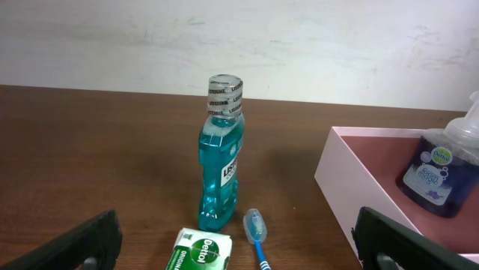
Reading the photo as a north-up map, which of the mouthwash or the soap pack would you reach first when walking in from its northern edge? the mouthwash
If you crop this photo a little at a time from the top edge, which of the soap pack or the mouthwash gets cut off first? the mouthwash
